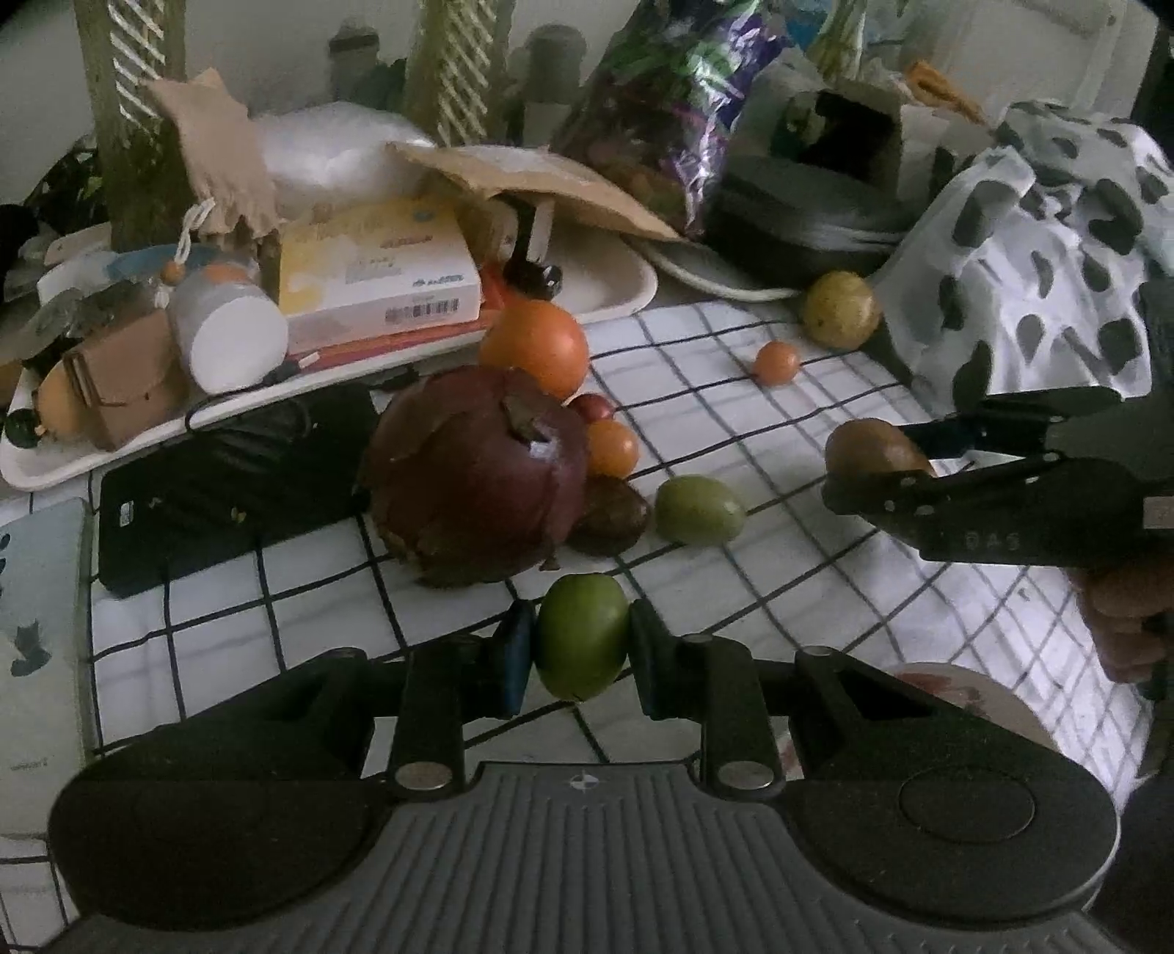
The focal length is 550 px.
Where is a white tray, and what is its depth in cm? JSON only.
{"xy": [602, 290], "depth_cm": 33.0}
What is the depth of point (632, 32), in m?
0.318
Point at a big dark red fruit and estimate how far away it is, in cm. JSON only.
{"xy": [478, 474], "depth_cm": 15.8}
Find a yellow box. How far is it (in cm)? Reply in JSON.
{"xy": [382, 268], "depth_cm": 26.5}
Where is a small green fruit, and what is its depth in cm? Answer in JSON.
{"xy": [582, 646], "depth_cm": 13.6}
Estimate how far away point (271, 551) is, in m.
0.197
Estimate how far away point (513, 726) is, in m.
0.173
